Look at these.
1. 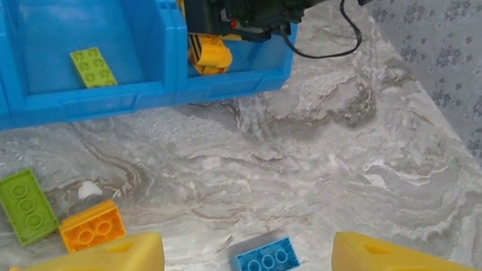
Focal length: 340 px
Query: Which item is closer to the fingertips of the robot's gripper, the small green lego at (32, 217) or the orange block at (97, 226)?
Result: orange block
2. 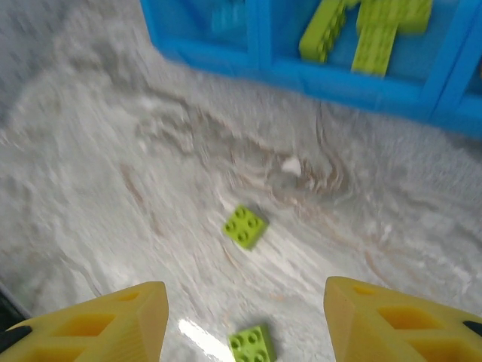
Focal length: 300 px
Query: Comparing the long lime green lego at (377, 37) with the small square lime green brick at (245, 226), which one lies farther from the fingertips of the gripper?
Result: long lime green lego
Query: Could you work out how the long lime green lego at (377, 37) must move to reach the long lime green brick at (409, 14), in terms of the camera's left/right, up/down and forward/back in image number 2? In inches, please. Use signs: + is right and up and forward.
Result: [1.1, 0.8, -0.2]
